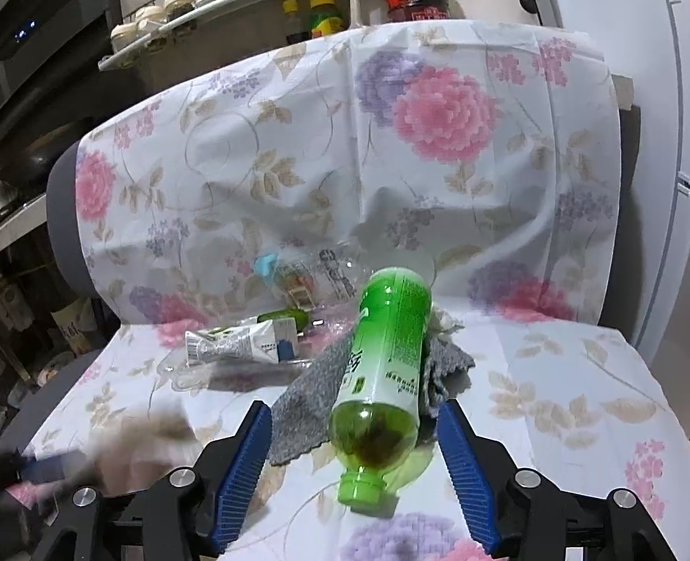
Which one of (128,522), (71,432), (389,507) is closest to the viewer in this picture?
(128,522)

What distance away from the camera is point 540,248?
0.360m

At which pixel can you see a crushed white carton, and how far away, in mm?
[229,346], 316 mm

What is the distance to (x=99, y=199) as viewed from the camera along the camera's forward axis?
434 millimetres

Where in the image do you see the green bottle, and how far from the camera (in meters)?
(384, 372), 0.245 meters

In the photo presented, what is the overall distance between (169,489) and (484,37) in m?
0.451

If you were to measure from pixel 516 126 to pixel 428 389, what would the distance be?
0.930ft

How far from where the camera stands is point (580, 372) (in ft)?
0.907

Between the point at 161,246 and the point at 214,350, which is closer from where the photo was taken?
the point at 214,350

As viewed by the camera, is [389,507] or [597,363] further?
[597,363]

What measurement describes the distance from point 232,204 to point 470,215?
0.879ft

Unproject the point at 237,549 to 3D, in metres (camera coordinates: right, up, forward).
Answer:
(-0.079, -0.188, 0.189)

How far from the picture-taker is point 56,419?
0.348m

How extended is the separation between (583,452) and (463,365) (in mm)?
136

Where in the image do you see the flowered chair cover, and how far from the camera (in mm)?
(550, 377), 285 mm

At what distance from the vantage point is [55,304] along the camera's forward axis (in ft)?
3.505

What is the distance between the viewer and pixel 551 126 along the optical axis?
0.306m

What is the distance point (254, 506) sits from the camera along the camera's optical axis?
22.1cm

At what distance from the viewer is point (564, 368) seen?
29.0 centimetres

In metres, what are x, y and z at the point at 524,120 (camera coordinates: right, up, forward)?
(0.188, 0.177, 0.315)

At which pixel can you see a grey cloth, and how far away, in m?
(304, 400), 0.280 m
